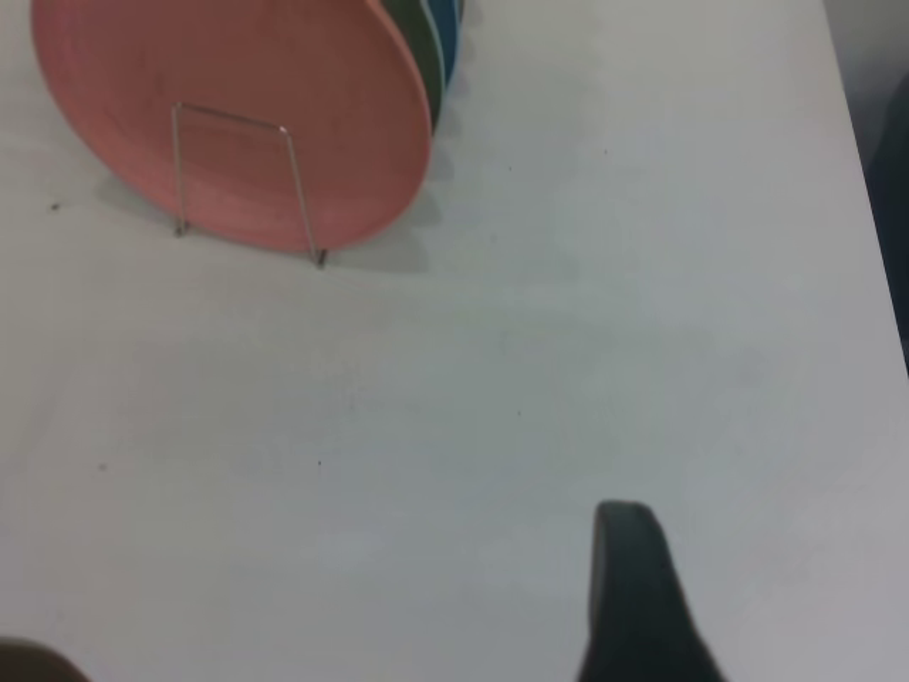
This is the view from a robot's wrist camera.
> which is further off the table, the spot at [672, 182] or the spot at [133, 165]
spot at [133, 165]
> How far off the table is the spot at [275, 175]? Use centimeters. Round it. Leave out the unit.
4
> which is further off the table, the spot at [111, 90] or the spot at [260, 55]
spot at [260, 55]
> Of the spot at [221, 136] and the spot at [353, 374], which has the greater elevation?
spot at [221, 136]
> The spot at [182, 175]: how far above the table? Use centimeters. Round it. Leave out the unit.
3
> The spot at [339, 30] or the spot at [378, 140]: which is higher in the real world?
spot at [339, 30]
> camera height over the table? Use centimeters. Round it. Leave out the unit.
42
